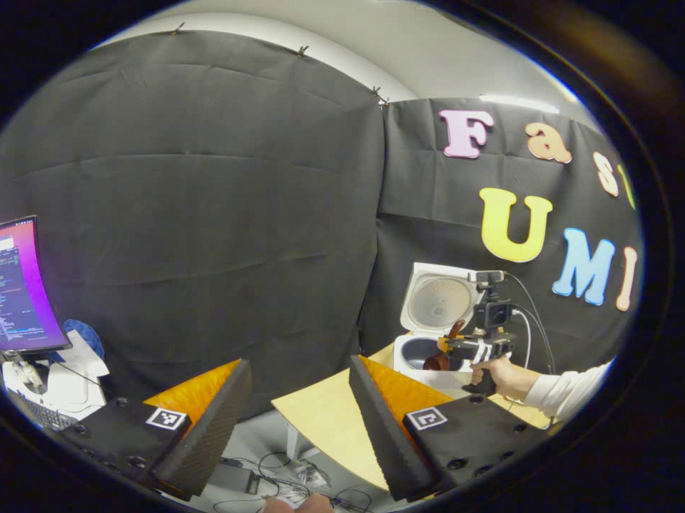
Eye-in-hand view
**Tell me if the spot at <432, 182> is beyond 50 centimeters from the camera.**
yes

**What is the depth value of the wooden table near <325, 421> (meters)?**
0.454 meters

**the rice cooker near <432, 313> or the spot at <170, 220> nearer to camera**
the spot at <170, 220>

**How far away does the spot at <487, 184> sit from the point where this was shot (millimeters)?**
855 millimeters

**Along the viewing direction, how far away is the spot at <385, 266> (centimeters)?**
121.9 centimeters

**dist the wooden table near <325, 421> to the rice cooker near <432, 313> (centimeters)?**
49.7 centimeters

